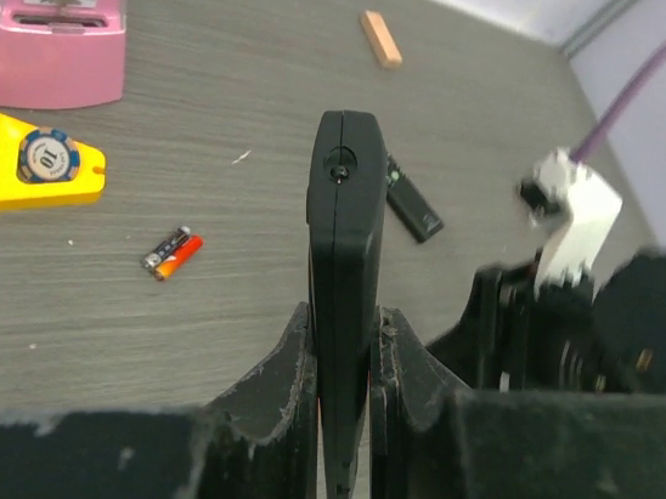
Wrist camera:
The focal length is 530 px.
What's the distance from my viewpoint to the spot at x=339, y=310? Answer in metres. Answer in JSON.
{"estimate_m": 0.098}
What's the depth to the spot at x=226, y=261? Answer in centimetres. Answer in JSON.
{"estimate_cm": 40.8}
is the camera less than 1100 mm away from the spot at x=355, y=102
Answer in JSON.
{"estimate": true}
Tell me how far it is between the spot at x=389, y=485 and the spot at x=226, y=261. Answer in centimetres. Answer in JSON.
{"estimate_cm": 34.8}
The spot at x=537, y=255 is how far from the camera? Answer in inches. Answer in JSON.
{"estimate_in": 12.1}
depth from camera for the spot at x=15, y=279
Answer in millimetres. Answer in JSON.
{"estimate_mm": 331}
